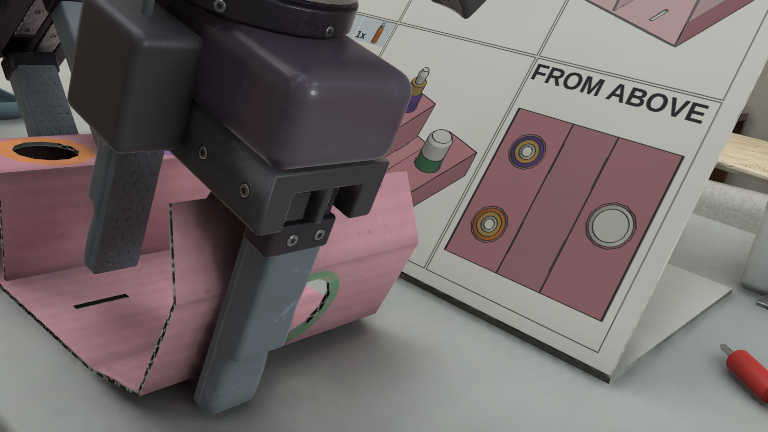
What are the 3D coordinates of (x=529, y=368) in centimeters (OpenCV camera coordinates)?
(6.5, 6.8, 32.7)

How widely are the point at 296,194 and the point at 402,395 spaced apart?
0.377 feet

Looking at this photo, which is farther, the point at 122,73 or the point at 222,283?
the point at 222,283

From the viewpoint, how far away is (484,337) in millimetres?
348

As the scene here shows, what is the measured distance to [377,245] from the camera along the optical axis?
0.959ft

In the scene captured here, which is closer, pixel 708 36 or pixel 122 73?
pixel 122 73

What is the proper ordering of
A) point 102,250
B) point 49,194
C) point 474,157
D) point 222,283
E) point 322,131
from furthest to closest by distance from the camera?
point 474,157
point 49,194
point 102,250
point 222,283
point 322,131

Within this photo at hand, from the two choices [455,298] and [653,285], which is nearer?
[653,285]

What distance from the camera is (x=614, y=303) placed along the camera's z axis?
33.2 centimetres

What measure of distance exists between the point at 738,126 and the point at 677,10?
266.8 centimetres

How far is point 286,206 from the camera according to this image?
0.661 ft

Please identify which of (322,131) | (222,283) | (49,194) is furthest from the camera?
(49,194)

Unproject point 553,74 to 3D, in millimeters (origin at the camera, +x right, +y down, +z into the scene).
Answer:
(91, -76, 390)

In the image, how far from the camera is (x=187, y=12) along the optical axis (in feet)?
0.66

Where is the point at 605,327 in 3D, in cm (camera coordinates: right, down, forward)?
(10.0, 5.0, 33.0)

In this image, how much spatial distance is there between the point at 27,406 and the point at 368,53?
16.1cm

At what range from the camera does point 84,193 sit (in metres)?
0.33

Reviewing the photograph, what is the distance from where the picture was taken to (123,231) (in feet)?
0.96

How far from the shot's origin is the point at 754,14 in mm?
349

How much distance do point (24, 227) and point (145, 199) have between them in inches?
2.51

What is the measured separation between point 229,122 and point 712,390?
0.855 ft

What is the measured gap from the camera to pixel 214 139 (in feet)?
0.68

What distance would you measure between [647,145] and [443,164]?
10.8 centimetres
